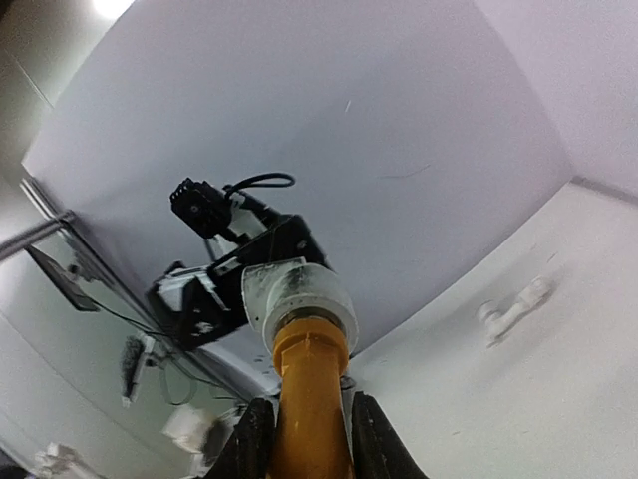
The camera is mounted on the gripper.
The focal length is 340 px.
> Are the camera and the point at (434, 344) separated by more than 45 cm? Yes or no?
yes
> Based on this photo, what's the distance between the point at (361, 18) and the point at (562, 430)?
77.4 cm
> How far is the point at (361, 18) from me, looking through this camera?
58.5 cm
> So how far is the point at (175, 68) from the point at (208, 420)?
99.4 cm
> How far away from the viewer does the point at (562, 430) sit?
31.7 cm
> Which is nearest the camera out of the point at (175, 68) and the point at (241, 232)?
the point at (241, 232)
> What's the spatial distance between the point at (434, 344) and the point at (241, 232)?
48.1 cm
> I'd like the distance from the camera to the point at (571, 220).
57.4 cm
